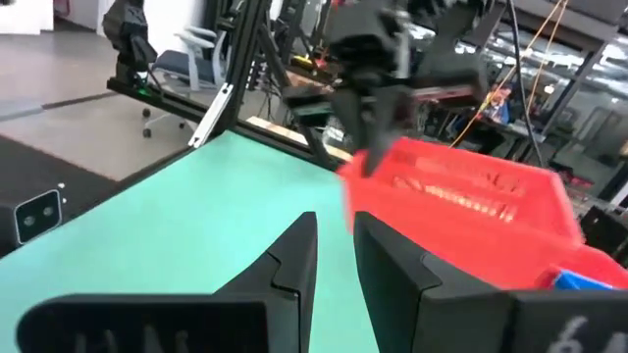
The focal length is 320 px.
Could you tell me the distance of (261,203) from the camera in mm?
478

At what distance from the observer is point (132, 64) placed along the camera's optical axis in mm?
646

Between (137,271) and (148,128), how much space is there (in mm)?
2091

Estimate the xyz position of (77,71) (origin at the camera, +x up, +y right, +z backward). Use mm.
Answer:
(835, -1918, -2619)

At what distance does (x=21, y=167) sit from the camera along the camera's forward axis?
1.449m

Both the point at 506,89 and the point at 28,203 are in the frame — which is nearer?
the point at 28,203

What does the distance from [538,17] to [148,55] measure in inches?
148.97

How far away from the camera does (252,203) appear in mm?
470

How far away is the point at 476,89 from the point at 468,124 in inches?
137.02

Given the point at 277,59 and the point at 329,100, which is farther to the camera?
the point at 277,59

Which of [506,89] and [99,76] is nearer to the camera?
[99,76]

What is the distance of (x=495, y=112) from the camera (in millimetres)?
3331

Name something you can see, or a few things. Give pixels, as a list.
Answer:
- held red basket [461,197]

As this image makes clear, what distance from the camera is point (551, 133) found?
335.5 cm

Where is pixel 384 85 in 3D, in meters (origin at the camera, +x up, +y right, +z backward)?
(0.074, 0.062, -0.275)

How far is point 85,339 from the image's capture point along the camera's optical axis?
0.118ft

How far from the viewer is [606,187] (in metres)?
3.258

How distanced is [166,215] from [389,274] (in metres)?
0.366
